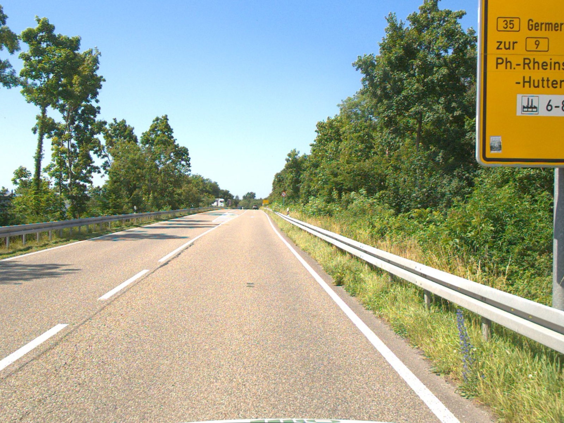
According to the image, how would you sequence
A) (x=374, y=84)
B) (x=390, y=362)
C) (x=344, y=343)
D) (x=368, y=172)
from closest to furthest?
(x=390, y=362), (x=344, y=343), (x=374, y=84), (x=368, y=172)

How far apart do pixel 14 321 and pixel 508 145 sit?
22.1 ft

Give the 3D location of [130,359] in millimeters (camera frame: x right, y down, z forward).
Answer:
(-1539, 1433, 5763)

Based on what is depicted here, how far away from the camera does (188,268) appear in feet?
44.4

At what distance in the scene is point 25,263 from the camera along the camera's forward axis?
14250 millimetres

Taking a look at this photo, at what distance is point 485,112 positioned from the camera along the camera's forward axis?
24.1 feet

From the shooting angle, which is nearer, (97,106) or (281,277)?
(281,277)

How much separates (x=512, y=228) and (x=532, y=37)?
713cm

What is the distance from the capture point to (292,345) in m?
6.39

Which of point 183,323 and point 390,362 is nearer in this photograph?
point 390,362

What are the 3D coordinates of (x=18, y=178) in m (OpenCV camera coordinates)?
(-19.42, -2.30, 41.39)

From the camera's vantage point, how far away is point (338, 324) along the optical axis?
753 cm

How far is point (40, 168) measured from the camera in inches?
1406

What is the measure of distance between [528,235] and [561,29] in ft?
23.7

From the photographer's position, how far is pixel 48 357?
571 cm

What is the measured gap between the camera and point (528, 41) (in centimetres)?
731

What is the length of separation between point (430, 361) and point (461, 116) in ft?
11.5

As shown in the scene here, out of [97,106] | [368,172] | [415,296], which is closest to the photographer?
[415,296]

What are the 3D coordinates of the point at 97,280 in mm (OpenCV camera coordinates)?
(-3689, 1311, 11296)

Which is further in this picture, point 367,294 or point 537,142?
point 367,294

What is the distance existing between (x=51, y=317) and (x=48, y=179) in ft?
122

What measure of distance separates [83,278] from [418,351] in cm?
770

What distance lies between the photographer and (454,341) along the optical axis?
5881mm
